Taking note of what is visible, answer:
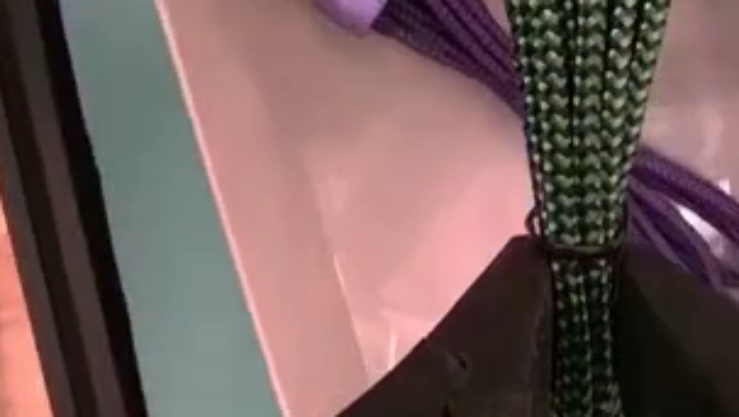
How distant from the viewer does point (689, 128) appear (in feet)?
0.68

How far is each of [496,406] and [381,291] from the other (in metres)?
0.17

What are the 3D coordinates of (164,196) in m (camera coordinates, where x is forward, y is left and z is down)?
(0.236, 0.056, -0.004)

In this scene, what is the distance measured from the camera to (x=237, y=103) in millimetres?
198

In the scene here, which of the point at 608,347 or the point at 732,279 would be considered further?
the point at 732,279

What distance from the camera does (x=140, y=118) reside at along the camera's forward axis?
23.1 centimetres

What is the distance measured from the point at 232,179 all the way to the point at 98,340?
8.1cm

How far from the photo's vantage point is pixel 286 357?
19.9 cm

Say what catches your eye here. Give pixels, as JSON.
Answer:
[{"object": "dark purple cable", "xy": [432, 6]}]

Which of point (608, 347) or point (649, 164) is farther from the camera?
point (649, 164)

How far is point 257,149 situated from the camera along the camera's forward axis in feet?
0.67

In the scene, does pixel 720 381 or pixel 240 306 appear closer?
pixel 720 381

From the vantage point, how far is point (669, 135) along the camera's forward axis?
0.21 meters

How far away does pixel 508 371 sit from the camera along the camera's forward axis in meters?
0.07

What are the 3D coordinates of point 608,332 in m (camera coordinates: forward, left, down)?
(0.092, -0.028, 0.015)

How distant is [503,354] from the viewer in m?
0.07

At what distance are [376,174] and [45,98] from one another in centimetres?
8.8

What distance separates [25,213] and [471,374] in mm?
193
